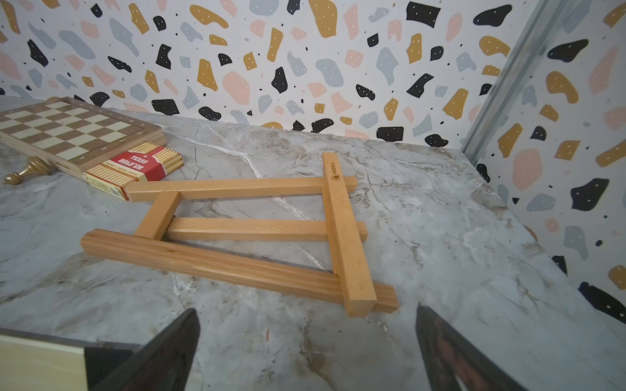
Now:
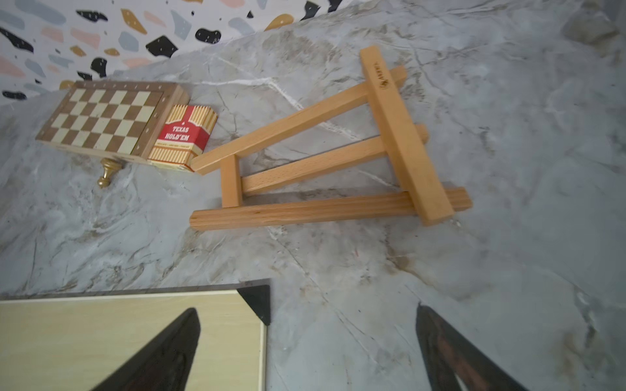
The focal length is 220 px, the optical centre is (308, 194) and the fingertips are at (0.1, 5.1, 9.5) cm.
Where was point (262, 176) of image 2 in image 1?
[196, 221]
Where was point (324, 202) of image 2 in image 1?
[249, 261]
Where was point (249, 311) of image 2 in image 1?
[82, 386]
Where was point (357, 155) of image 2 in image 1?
[299, 231]
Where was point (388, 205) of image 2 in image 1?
[316, 283]
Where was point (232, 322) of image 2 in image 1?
out of view
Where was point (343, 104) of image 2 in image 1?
[300, 186]
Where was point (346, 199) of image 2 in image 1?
[274, 265]
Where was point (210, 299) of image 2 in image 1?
[34, 354]
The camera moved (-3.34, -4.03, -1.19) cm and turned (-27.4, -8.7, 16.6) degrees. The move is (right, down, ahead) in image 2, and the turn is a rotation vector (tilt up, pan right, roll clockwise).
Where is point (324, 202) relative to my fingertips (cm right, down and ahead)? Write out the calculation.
Match in image 1: (249, 261)
Lens distortion: small, but non-square pixels can throw off triangulation
Depth ≈ 21.9 cm
Right of the camera = (x - centre x) * depth / focal length = (324 - 308) * 21.9 / 220 = 1.6 cm
Down from the camera = (y - centre y) * depth / focal length = (202 - 194) * 21.9 / 220 = 0.8 cm
Offset = (right, down, depth) - fingertips = (1.6, 0.8, 21.9) - (0.1, 5.1, 9.5) = (1.5, -4.3, 12.4) cm
Between the fingers? no
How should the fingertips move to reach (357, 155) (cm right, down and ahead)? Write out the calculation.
Match in image 1: (299, 231)
Lens distortion: small, but non-square pixels can throw off triangulation
Depth ≈ 24.3 cm
Right of the camera ≈ 5.4 cm
Down from the camera ≈ -4.0 cm
Offset = (right, down, depth) - fingertips = (5.4, -4.0, 24.3) - (0.1, 5.1, 9.5) = (5.3, -9.1, 14.8) cm
Between the fingers? no
